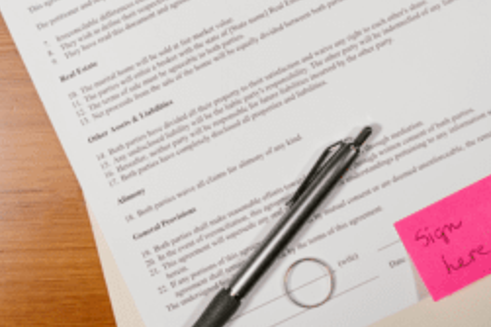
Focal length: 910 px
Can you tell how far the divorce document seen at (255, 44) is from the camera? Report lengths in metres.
0.415 m
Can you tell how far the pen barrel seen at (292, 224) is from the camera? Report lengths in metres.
0.409 m
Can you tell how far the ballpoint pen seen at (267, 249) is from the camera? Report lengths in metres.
0.410 m
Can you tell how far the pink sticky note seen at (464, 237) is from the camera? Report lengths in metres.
0.414 m
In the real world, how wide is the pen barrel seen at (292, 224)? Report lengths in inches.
0.4 in
